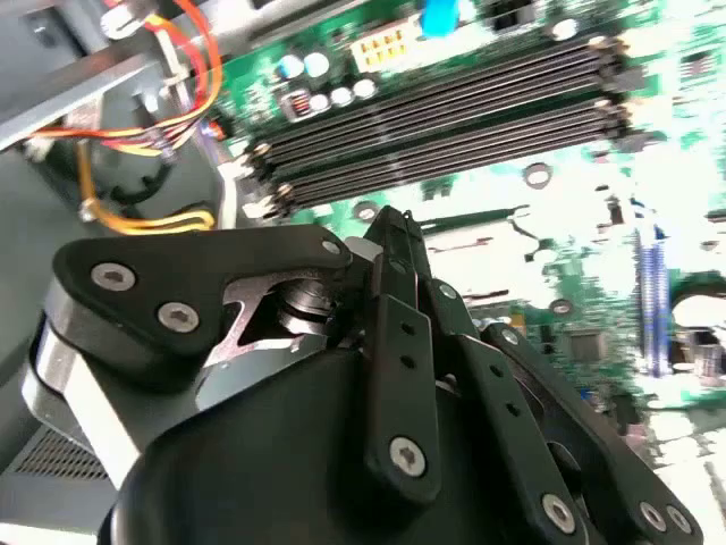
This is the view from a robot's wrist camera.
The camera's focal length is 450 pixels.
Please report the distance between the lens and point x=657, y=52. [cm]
13.4
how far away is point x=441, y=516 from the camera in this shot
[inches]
2.6
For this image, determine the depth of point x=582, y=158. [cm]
16.7
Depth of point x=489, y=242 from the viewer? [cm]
20.0
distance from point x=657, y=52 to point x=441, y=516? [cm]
14.5
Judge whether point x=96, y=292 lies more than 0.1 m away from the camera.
no
